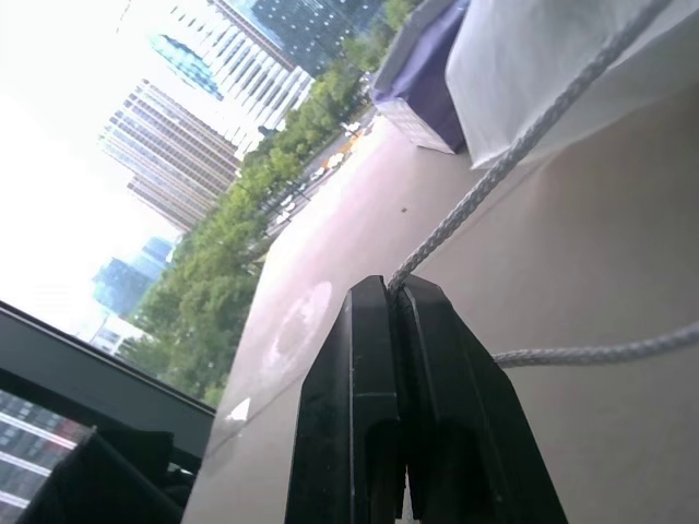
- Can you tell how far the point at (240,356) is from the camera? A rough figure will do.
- 53 cm
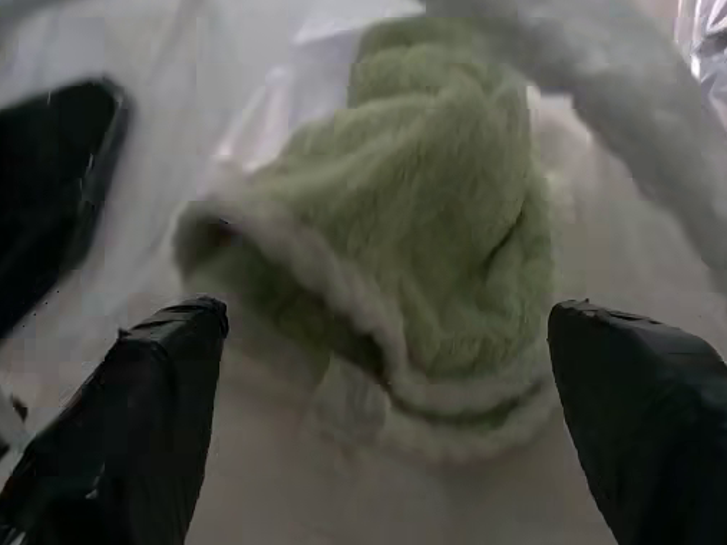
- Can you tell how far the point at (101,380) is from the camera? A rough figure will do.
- 7 cm
